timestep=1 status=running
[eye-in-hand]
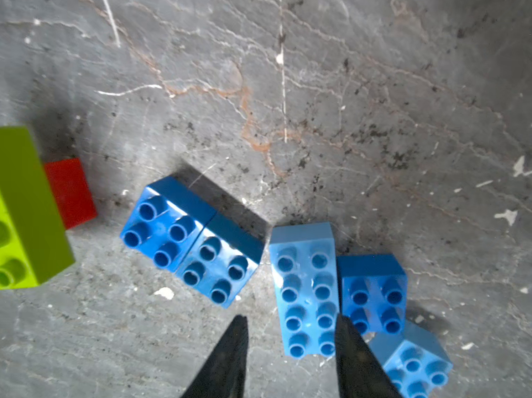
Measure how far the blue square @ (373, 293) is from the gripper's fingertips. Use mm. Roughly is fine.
about 44 mm
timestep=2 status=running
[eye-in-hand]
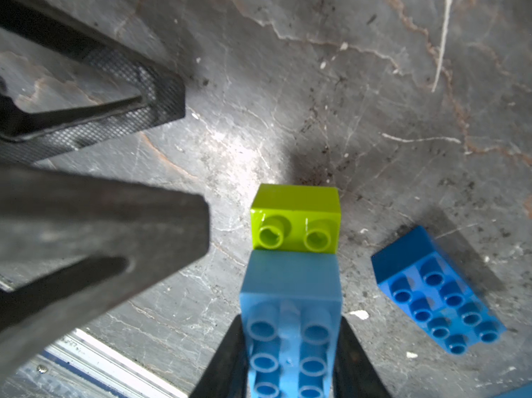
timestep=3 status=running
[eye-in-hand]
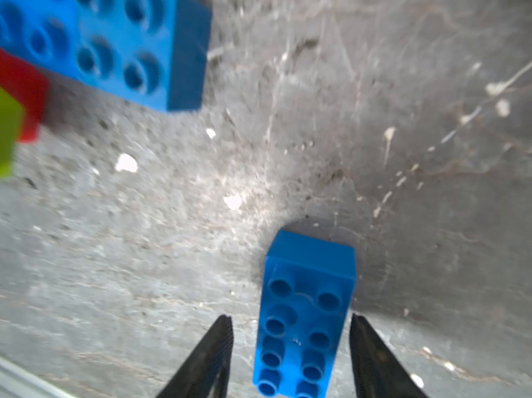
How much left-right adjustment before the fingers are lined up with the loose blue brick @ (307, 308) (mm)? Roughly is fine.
4 mm to the right
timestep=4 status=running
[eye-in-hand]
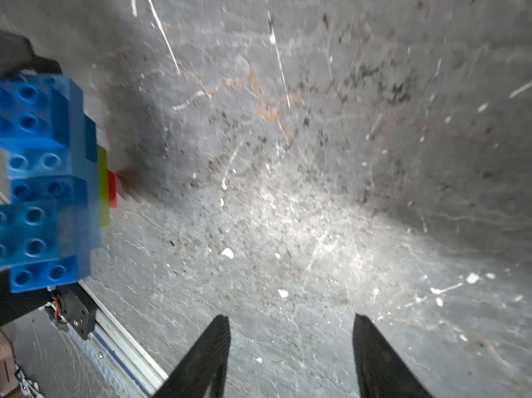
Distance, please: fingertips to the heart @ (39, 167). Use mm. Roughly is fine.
about 164 mm
